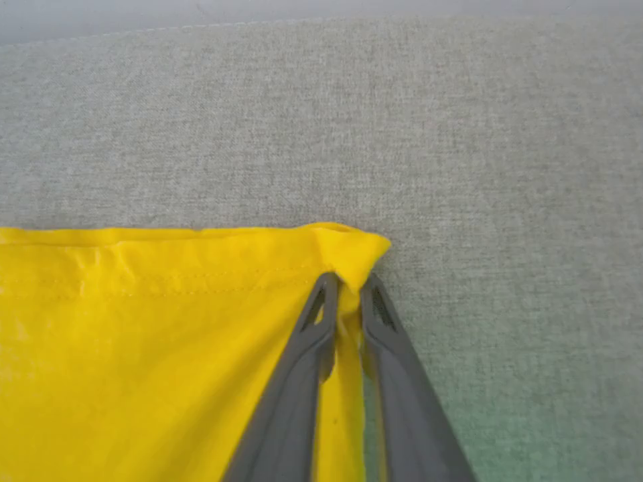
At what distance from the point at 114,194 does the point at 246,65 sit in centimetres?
7.9

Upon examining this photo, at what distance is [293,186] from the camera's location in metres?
0.136

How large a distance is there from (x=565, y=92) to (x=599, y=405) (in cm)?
12.0

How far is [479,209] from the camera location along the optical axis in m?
0.122

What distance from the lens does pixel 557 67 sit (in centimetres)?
12.8

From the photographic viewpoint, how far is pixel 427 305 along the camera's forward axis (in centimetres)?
11.4

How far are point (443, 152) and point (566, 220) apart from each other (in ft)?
0.176

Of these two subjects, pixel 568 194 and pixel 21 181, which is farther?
pixel 21 181

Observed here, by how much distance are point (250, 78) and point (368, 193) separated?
0.073 metres

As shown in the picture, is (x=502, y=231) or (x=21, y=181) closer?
(x=502, y=231)

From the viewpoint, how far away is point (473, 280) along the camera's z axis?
114mm

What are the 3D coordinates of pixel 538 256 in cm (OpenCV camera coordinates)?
(8.0, 0.6, 11.4)

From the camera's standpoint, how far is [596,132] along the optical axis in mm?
123

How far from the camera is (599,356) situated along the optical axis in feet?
0.337

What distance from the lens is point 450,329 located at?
11.1 centimetres

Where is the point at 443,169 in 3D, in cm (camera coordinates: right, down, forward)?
(4.8, -2.9, 12.8)

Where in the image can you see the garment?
[90,322]
